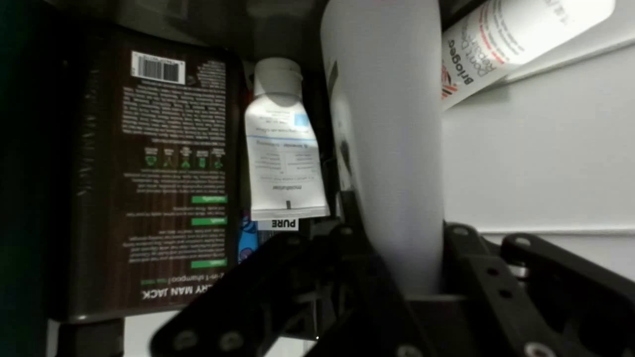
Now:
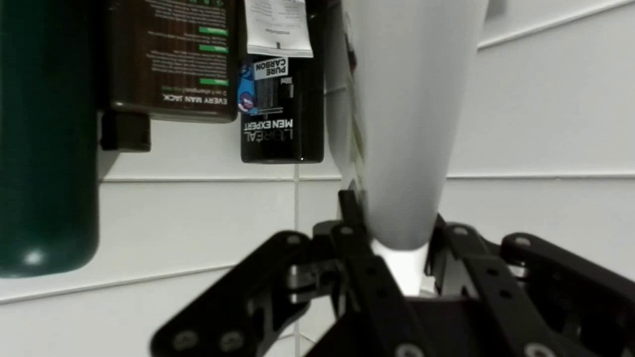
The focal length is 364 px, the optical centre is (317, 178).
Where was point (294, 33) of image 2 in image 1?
[307, 187]
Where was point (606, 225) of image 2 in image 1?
out of view
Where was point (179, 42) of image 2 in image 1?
[166, 220]
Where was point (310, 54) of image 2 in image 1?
[326, 212]
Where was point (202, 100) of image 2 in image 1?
[193, 290]
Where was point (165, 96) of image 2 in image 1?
[145, 293]
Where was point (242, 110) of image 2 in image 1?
hidden
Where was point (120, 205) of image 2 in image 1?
out of view
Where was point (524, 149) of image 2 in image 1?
out of view
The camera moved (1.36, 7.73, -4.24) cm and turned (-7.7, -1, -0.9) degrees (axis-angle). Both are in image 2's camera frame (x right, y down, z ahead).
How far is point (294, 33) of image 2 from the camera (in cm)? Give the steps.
Match in image 1: (307, 187)
Lens distortion: small
Corrected for the turn = (307, 187) rotated by (7.7, 1, 0.9) degrees = (314, 138)
Parallax in y = 138 - 33 = 105 px
Pixels from centre = 138 - 178 = -40 px
Depth = (focal length * move down - pixels from centre * move ahead) / parallax = (364 * 7.73 - (-40) * (-4.24)) / 105 = (2813.72 - 169.6) / 105 = 2644.12 / 105 = 25.2 cm
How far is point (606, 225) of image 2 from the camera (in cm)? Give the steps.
Match in image 1: out of view, so can't triangulate
Depth by eye ~ 16.6 cm
